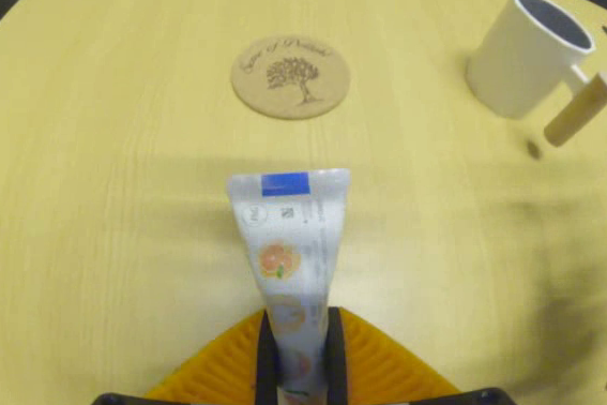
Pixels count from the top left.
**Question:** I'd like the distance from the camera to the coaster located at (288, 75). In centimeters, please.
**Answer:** 26.5 centimeters.

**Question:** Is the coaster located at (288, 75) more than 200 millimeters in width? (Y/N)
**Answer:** N.

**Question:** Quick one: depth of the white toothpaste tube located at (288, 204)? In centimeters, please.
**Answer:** 10.9 centimeters.

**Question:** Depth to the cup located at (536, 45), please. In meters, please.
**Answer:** 0.193 meters.

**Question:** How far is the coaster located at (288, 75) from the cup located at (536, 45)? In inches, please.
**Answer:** 7.8 inches.

